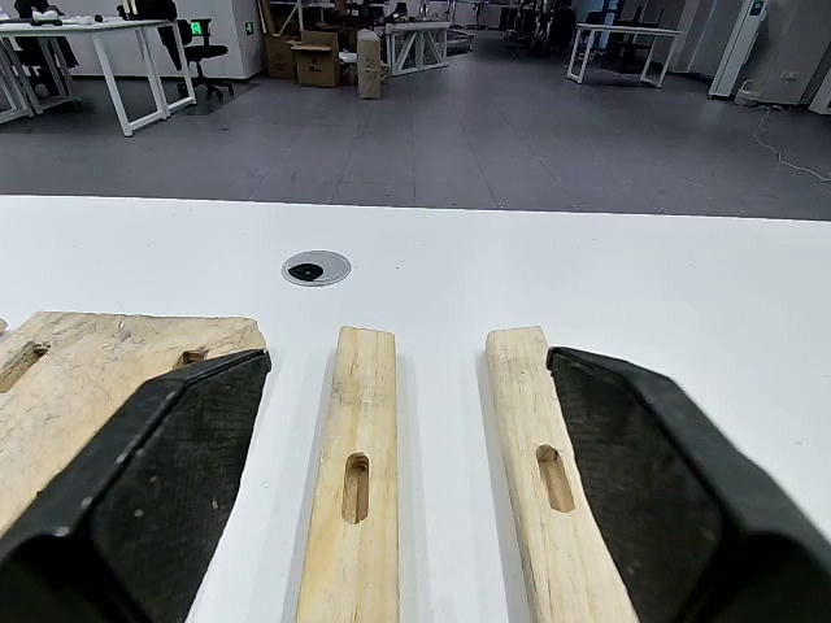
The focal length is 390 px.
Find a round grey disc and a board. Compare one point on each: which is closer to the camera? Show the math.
Round grey disc: at (313, 269), depth: about 34.1 cm
Board: at (573, 580), depth: about 15.0 cm
Depths: 15.0 < 34.1
Closer to the camera: board
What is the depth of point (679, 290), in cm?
33.7
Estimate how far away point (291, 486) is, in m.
0.192
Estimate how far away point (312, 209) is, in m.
0.432
